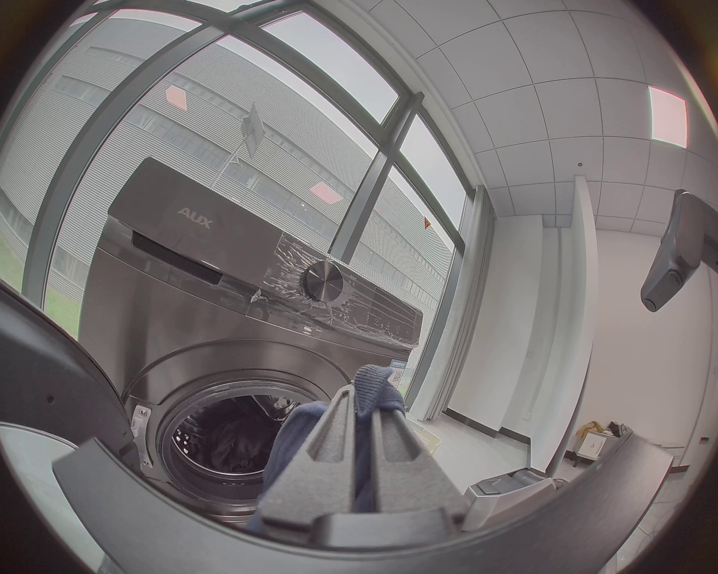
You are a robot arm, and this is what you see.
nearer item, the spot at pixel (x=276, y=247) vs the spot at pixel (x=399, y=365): the spot at pixel (x=276, y=247)
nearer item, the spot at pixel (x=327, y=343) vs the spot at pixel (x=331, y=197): the spot at pixel (x=327, y=343)
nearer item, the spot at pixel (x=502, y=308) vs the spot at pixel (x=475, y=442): the spot at pixel (x=475, y=442)
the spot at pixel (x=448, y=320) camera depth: 188.8 cm
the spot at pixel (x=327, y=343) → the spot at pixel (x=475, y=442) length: 222.2 cm
